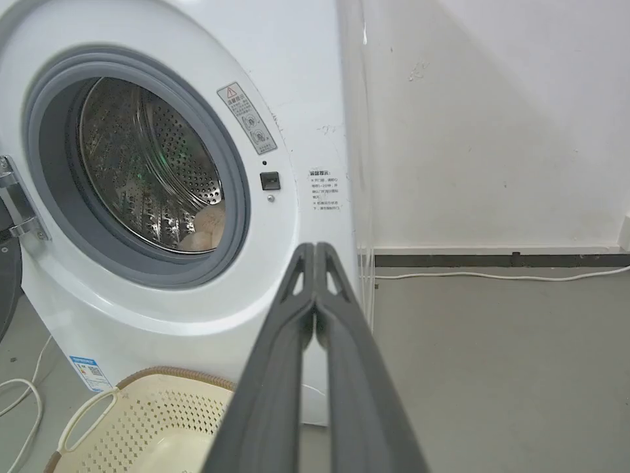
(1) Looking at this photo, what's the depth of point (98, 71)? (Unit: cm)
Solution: 35.4 cm
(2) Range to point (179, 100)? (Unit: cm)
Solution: 35.1 cm
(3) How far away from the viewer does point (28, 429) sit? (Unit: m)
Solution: 0.655 m
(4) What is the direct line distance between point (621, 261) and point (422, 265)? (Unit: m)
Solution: 0.507 m
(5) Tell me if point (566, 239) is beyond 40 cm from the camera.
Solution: Yes
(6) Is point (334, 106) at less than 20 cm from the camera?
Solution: No
